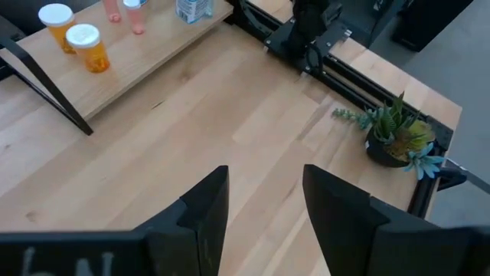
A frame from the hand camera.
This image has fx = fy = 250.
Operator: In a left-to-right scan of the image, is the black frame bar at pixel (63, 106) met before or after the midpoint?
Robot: Before
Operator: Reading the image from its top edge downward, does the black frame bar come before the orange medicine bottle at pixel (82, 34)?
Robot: No
